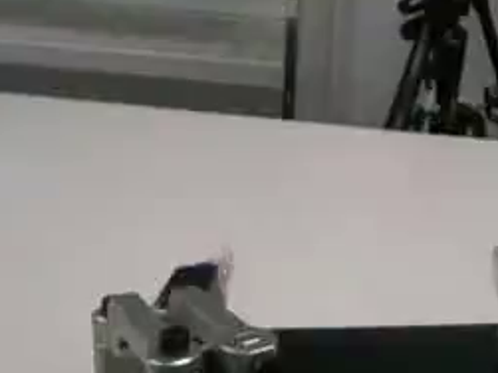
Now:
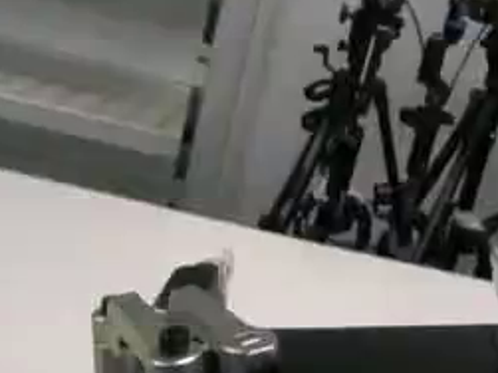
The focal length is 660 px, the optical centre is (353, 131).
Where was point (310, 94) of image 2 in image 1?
[405, 7]
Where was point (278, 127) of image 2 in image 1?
[377, 46]
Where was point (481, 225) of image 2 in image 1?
out of view
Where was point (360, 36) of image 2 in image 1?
out of view
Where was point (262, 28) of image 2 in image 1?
out of view
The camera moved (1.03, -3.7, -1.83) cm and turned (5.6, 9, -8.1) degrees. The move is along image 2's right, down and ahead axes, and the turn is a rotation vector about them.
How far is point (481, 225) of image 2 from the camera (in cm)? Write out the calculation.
In image 1: out of view, so can't triangulate
Estimated depth ≈ 131.1 cm
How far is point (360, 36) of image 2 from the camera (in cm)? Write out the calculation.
In image 1: out of view, so can't triangulate
Estimated depth ≈ 115.5 cm
